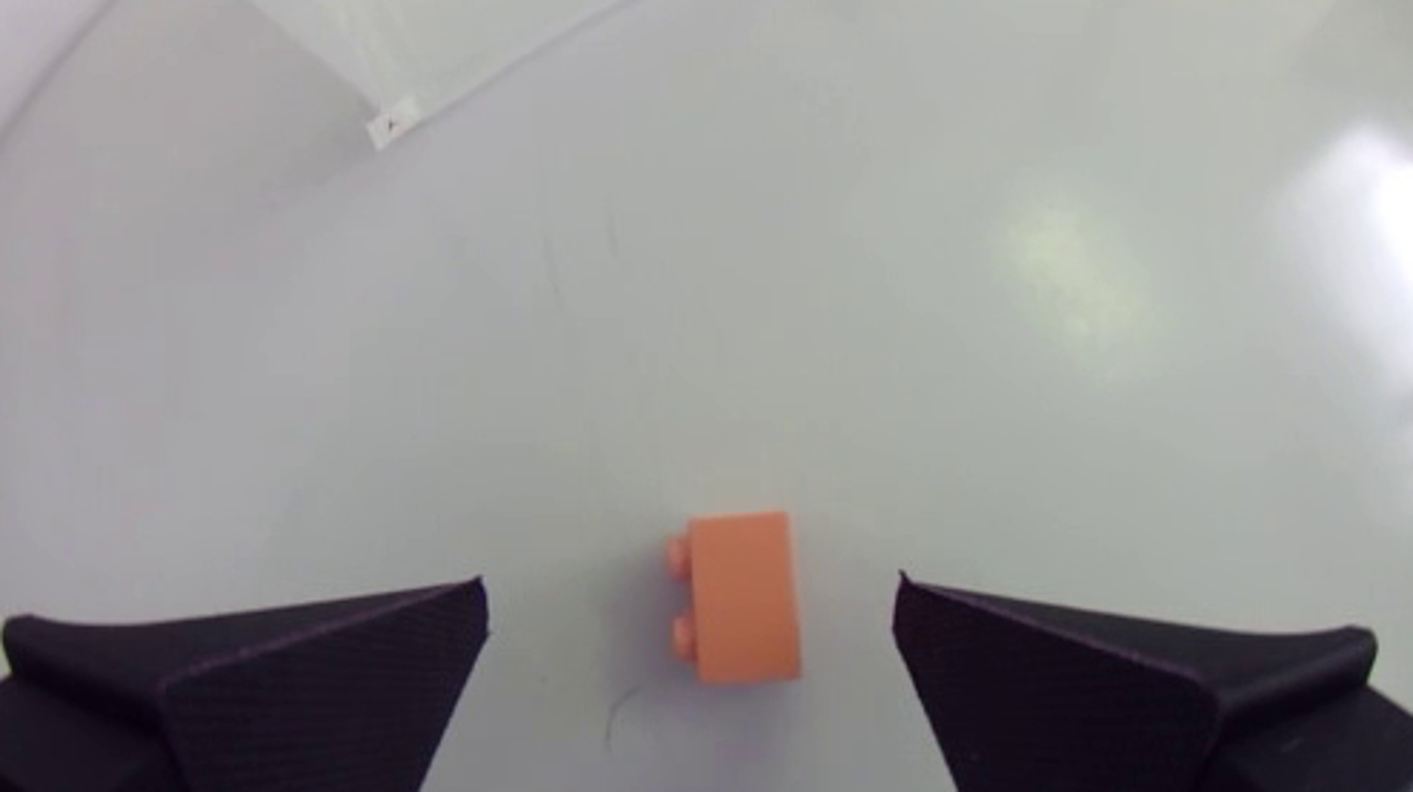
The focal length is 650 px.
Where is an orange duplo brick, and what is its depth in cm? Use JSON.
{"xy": [739, 599], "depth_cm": 11.5}
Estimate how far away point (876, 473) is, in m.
0.146
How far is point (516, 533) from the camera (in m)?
0.153
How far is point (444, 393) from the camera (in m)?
0.161
